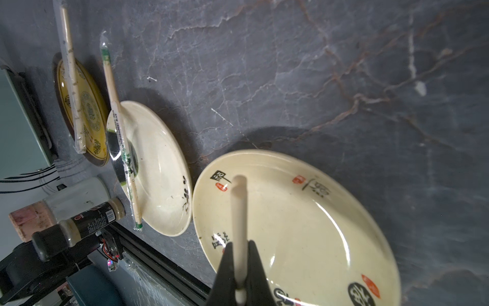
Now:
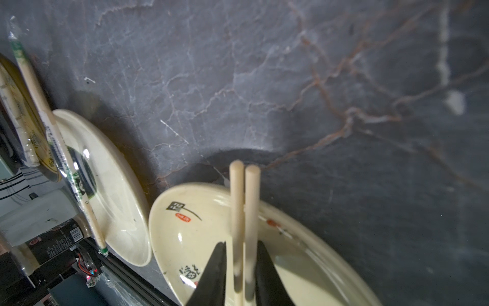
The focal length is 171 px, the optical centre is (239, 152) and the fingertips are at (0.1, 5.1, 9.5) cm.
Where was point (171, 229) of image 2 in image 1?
[210, 197]
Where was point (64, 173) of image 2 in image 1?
[115, 156]
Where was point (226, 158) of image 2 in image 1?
[263, 135]
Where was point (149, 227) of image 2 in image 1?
[193, 194]
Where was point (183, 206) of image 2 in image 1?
[223, 175]
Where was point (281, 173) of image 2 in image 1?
[306, 143]
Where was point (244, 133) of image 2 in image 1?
[280, 115]
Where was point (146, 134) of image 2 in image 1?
[196, 121]
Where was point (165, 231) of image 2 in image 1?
[205, 199]
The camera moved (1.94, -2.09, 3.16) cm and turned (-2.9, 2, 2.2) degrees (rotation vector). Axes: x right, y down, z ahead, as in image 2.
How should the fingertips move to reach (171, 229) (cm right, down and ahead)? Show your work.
In image 1: (210, 197)
Lens distortion: small
Without the rotation = (210, 197) rotated by (2.9, -2, -2.2) degrees = (206, 189)
Disparity in y = 189 - 229 = -40 px
Pixels from centre = 189 - 152 = 37 px
Depth = (focal length · move down - pixels from centre · move ahead) / disparity = (171 · (-2.09) - 37 · 3.16) / (-40) = (-357.39 - 116.92) / (-40) = -474.31 / (-40) = 11.9 cm
Right of the camera ≈ -4.7 cm
Down from the camera ≈ 4.9 cm
Offset = (right, down, depth) - fingertips = (-4.7, 4.9, 11.9) - (0.1, 5.1, 9.5) = (-4.8, -0.2, 2.4) cm
Is that point where the fingertips would close? no
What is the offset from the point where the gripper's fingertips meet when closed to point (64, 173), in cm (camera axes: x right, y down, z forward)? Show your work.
In image 1: (115, 156)
Lens distortion: small
Without the rotation = (115, 156) rotated by (2.9, -2, -2.2) degrees = (106, 152)
Disparity in x = 106 - 64 = 42 px
Pixels from centre = 106 - 239 = -133 px
Depth = (focal length · move right - pixels from centre · move ahead) / disparity = (171 · 1.94 - (-133) · 3.16) / 42 = (331.74 - (-420.28)) / 42 = 752.02 / 42 = 17.9 cm
Right of the camera = (x - centre x) · depth / focal length = (64 - 239) · 17.9 / 171 = -18.3 cm
Down from the camera = (y - centre y) · depth / focal length = (173 - 152) · 17.9 / 171 = 2.2 cm
Offset = (right, down, depth) - fingertips = (-18.3, 2.2, 17.9) - (0.1, 5.1, 9.5) = (-18.4, -2.9, 8.4) cm
Is that point where the fingertips would close? no
